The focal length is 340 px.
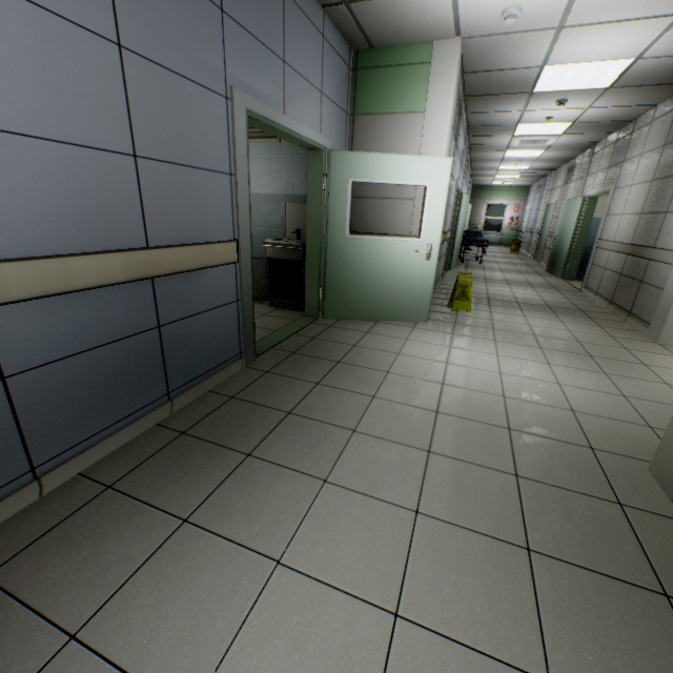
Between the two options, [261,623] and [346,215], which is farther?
[346,215]

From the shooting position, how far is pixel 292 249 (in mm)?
4625

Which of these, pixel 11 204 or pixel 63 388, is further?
pixel 63 388

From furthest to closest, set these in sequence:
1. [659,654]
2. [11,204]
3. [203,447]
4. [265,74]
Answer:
1. [265,74]
2. [203,447]
3. [11,204]
4. [659,654]

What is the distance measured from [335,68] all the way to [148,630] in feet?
16.2

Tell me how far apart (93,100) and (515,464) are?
2.98m

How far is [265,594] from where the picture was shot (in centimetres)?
129

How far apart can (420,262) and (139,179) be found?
3.32 meters

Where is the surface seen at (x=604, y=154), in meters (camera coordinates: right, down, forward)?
(6.10, -4.16, 7.67)

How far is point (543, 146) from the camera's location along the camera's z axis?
349 inches

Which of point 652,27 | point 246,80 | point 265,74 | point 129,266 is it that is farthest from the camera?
point 652,27

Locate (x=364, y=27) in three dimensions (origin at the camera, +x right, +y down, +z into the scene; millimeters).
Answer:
(304, -3362, 3666)

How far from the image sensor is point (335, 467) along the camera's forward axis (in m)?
1.95

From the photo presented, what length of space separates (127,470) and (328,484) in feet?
3.63

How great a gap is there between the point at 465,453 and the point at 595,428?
3.73 ft

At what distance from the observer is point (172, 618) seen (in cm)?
120

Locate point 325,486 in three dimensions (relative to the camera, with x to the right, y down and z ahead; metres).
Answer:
(-0.06, 0.81, 1.82)

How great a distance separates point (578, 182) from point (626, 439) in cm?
972

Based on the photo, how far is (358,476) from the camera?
6.21 feet

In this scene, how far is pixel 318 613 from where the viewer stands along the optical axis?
4.06 feet

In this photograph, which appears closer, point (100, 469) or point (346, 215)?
point (100, 469)

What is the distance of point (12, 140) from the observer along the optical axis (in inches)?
53.1

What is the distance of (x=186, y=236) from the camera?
7.39 feet
